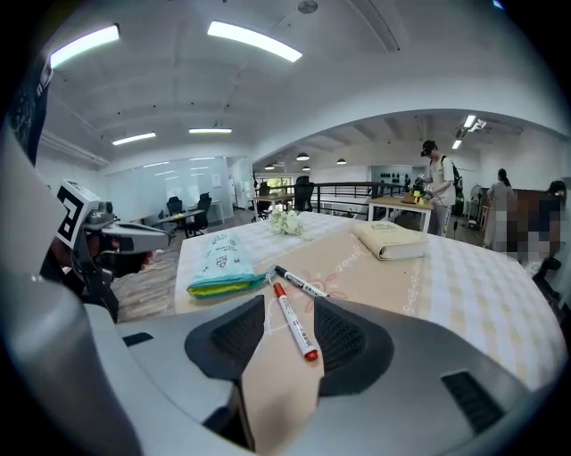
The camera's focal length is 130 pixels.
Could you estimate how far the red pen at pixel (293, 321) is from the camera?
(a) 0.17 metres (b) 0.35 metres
(a) 0.17 metres
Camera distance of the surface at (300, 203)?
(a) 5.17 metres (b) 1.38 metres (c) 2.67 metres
(c) 2.67 metres
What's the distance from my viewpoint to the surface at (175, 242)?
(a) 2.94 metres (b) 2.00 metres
(a) 2.94 metres
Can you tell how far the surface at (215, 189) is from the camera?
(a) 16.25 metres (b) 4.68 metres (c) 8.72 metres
(b) 4.68 metres
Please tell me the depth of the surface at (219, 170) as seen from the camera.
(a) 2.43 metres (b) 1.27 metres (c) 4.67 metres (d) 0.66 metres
(c) 4.67 metres
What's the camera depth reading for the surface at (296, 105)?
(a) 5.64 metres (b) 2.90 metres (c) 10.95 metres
(b) 2.90 metres
